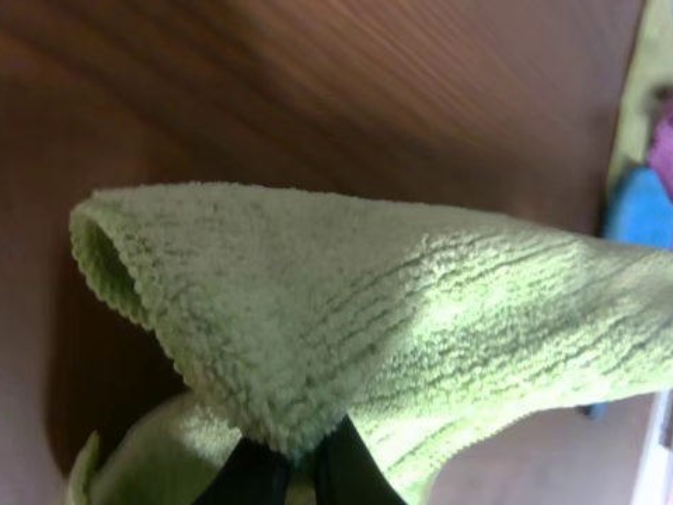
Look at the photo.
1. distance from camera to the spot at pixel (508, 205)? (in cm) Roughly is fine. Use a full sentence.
The spot at pixel (508, 205) appears at a camera distance of 36cm.
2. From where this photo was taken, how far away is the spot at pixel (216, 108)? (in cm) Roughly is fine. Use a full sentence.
From the viewpoint of this photo, the spot at pixel (216, 108) is 17cm away.
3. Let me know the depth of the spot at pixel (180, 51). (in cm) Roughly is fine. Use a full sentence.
From where the picture was taken, the spot at pixel (180, 51) is about 16cm away.
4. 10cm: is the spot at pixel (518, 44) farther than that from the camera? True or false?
True.
